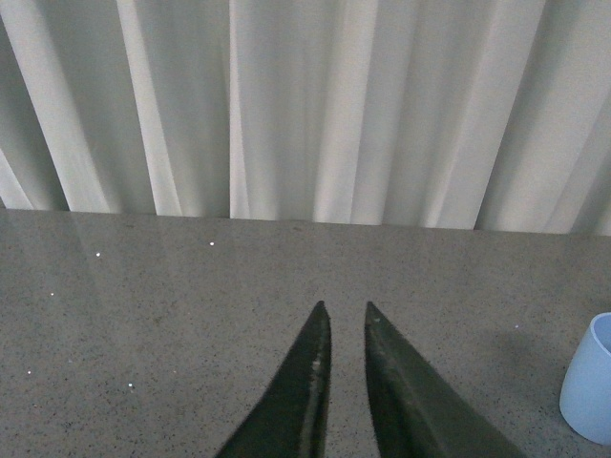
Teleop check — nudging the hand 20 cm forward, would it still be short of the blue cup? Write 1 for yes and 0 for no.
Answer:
0
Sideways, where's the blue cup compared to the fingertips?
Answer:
right 24.1 cm
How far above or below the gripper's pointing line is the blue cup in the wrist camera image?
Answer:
down 21.5 cm
